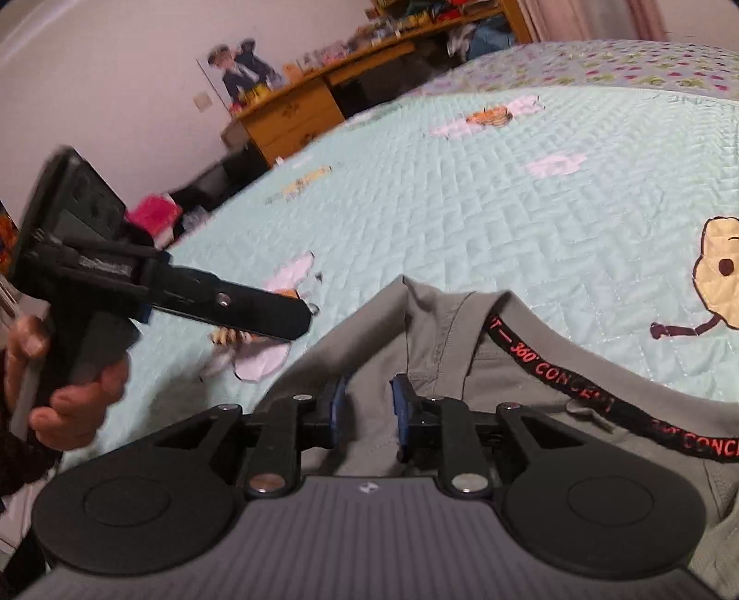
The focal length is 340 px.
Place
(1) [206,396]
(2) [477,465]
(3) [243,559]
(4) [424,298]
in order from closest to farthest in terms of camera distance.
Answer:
(3) [243,559]
(2) [477,465]
(4) [424,298]
(1) [206,396]

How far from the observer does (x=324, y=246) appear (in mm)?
321

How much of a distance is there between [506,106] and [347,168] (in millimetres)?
264

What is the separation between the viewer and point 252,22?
4.678ft

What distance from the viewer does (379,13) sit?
176.1 cm

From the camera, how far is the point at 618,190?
0.616ft

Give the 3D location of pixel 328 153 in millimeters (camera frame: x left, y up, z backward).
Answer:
(86, 297, -640)

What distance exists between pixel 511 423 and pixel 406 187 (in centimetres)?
30.1

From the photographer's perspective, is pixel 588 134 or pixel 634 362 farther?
pixel 588 134

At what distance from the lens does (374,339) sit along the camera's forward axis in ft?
0.58

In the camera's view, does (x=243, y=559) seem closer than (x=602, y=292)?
Yes

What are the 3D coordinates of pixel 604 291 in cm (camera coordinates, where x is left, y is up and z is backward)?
(-11.4, 0.6, -14.2)

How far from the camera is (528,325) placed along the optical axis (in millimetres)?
145

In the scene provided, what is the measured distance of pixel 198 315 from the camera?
0.419ft

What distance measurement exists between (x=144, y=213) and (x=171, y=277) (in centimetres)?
166.9

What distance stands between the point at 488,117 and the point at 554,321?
1.292 ft

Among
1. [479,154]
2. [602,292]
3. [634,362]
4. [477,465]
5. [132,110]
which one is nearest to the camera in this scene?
[477,465]

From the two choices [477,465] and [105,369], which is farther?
[105,369]

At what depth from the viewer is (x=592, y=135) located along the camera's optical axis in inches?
10.17

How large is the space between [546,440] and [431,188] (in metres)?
0.28

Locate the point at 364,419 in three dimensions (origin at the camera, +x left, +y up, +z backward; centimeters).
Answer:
(0.3, -5.1, -14.6)

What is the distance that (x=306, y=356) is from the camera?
0.17 m

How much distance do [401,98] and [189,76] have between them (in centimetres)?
137.4
